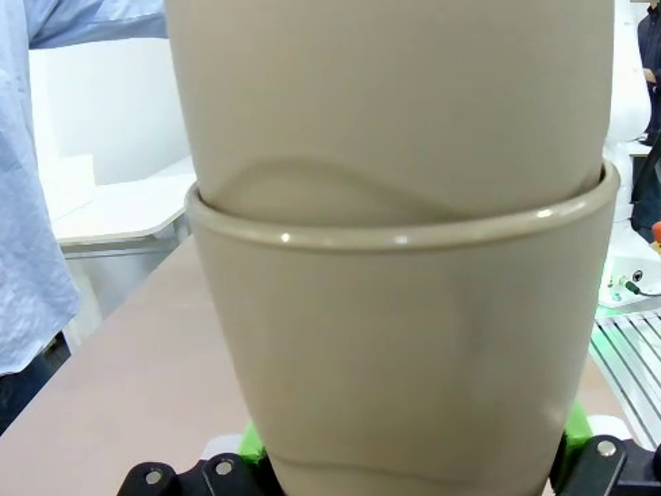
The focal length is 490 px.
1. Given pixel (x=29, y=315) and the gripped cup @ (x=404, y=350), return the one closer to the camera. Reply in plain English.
Looks like the gripped cup @ (x=404, y=350).
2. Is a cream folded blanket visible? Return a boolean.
False
